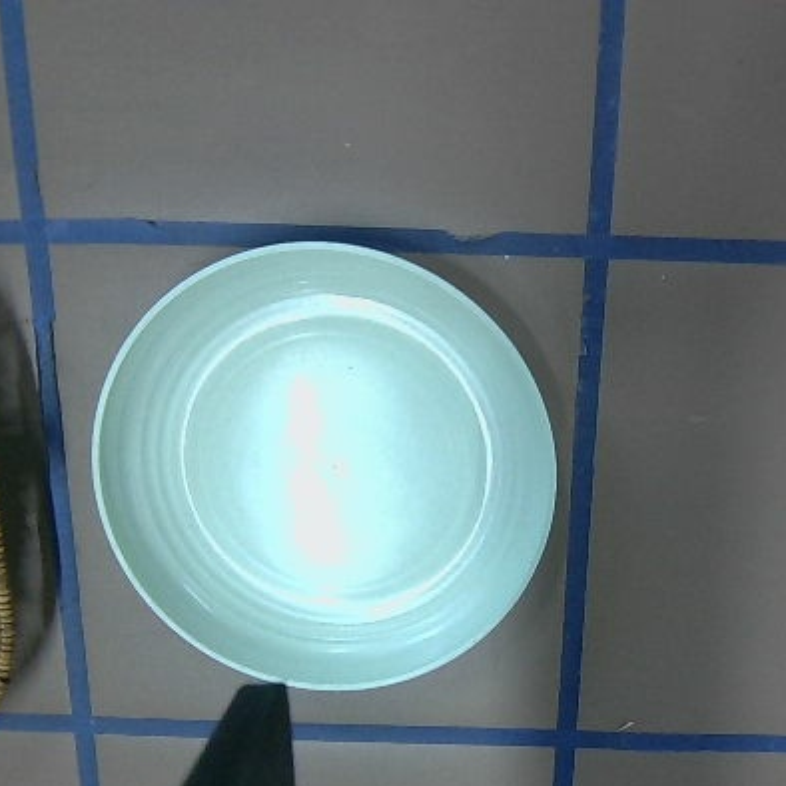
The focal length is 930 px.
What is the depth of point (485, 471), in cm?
41.4
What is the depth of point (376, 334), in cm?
39.8
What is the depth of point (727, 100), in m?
0.380
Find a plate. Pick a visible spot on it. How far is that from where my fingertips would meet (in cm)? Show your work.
Where the fingertips would meet: at (569, 702), depth ≈ 15.9 cm
Plate: at (324, 469), depth ≈ 41.6 cm
Ahead = object depth - fingertip depth = 41.6 - 15.9 = 25.7 cm
Right of the fingertips ≈ -9.1 cm
Down from the fingertips ≈ -4.2 cm
Total distance = sqrt(ahead^2 + right^2 + down^2) = sqrt(25.7^2 + (-9.1)^2 + (-4.2)^2) = 27.6 cm
